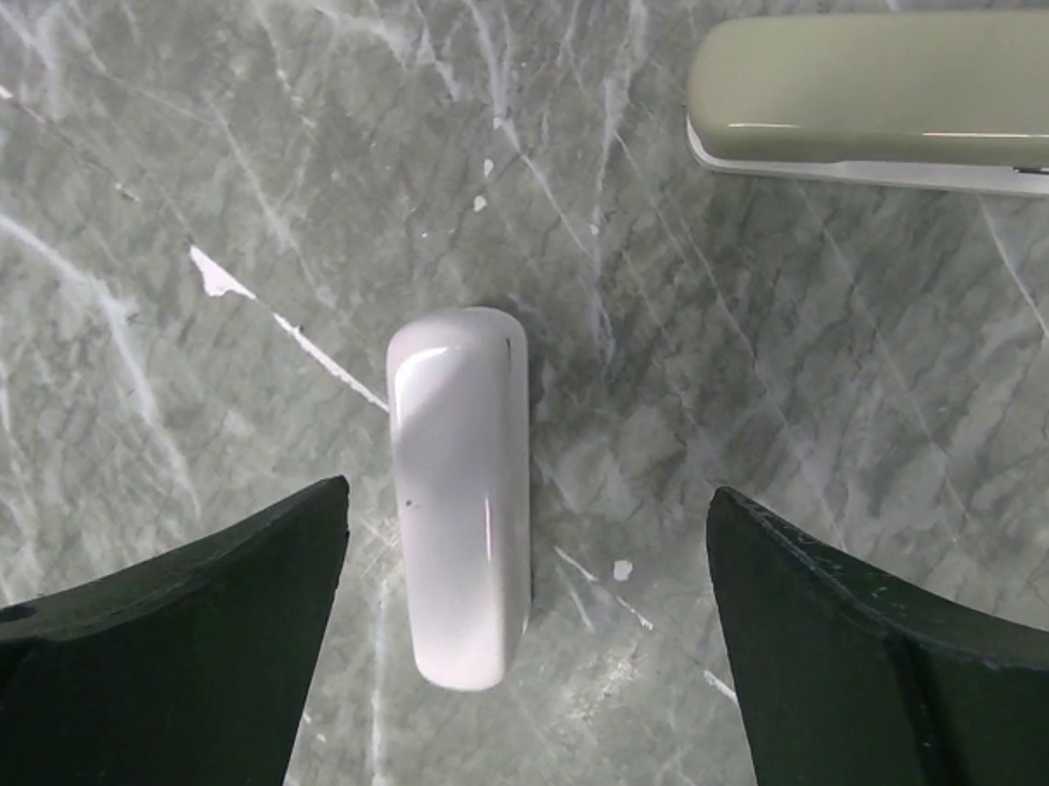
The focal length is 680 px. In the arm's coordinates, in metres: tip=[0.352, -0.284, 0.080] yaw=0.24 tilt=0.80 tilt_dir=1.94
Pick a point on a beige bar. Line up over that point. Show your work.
Beige bar: at (944, 87)
Going straight down, the gripper lands at: (562, 457)
Offset right in the image: about 0.088 m
Offset up in the image: about 0.090 m
Image right, in the arm's axes = (cos(yaw), sin(yaw)) = (cos(0.24), sin(0.24)) = (0.971, 0.238)
Image up, in the arm's axes = (-sin(yaw), cos(yaw)) = (-0.238, 0.971)
Move = offset right * image right + offset up * image up = 0.088 * (0.971, 0.238) + 0.090 * (-0.238, 0.971) = (0.064, 0.108) m
New position = tip + move = (0.352, -0.284) + (0.064, 0.108) = (0.416, -0.176) m
Distance to move = sqrt(0.064^2 + 0.108^2) = 0.126 m
Lined up already (within 0.02 m)? 0.126 >= 0.02, so no
